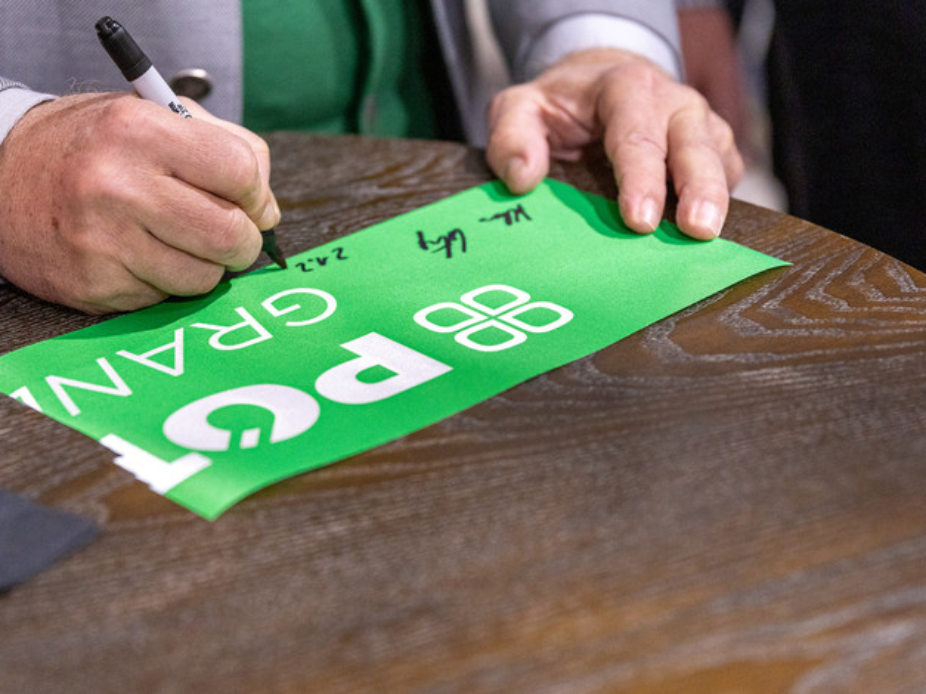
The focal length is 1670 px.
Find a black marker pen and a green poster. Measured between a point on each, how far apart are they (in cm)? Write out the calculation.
Black marker pen: at (158, 93), depth ~ 64.5 cm
Green poster: at (361, 340), depth ~ 58.6 cm
Difference across the image ~ 12.2 cm
Depth difference = 64.5 - 58.6 = 5.9 cm
Total distance = sqrt(difference across the image**2 + depth difference**2) = sqrt(12.2**2 + 5.9**2) = 13.6 cm
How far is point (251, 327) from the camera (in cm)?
60.2
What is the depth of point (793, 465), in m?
0.504
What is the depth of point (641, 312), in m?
0.596
